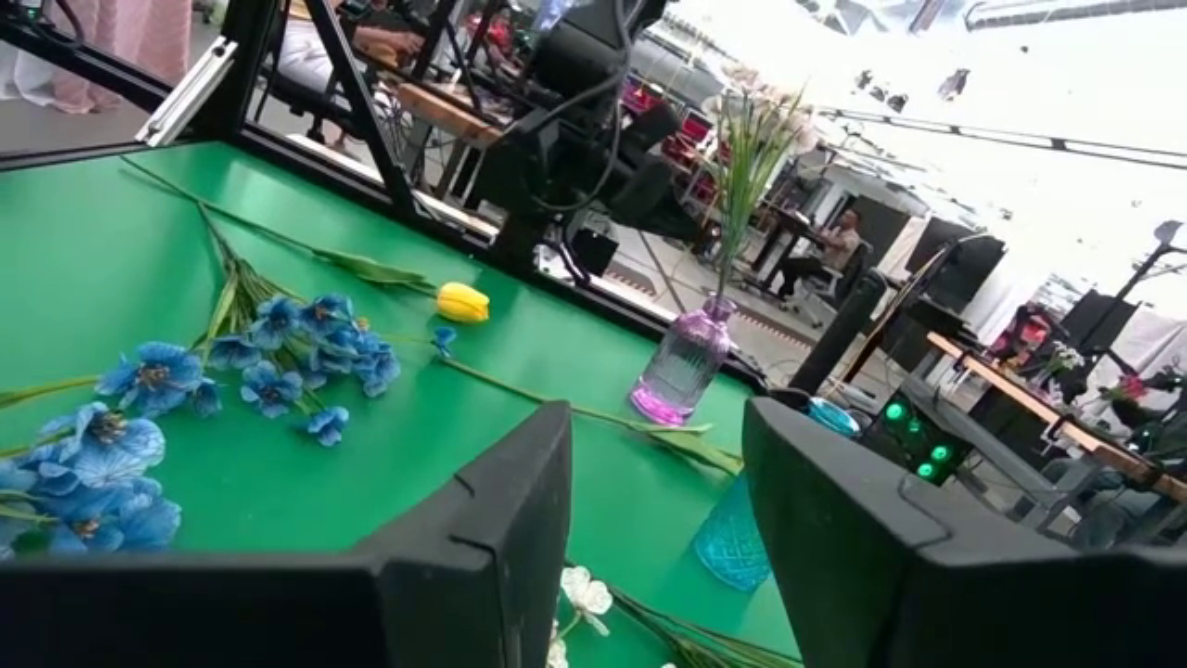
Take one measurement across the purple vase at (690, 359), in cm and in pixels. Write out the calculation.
True size ≈ 5.8 cm
Edges: (660, 342), (713, 373)
Size in the image = √((713 - 660)² + (373 - 342)²) = 61 px
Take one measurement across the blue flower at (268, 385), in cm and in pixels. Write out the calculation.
True size ≈ 2.8 cm
Edges: (249, 370), (290, 402)
Size in the image = √((290 - 249)² + (402 - 370)²) = 52 px
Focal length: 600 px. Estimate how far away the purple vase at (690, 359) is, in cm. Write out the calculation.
Distance from the camera = focal length · true size / size in the image = 600 · 5.8 / 61 = 57.0 cm
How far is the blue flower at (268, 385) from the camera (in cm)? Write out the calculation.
Distance from the camera = focal length · true size / size in the image = 600 · 2.8 / 52 = 32.3 cm
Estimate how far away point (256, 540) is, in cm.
26.5
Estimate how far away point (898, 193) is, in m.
5.031
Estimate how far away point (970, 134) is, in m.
4.743
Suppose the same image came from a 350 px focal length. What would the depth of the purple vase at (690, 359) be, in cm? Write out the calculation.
Distance from the camera = focal length · true size / size in the image = 350 · 5.8 / 61 = 33.3 cm
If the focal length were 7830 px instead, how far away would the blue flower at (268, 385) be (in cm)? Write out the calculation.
Distance from the camera = focal length · true size / size in the image = 7830 · 2.8 / 52 = 421.6 cm
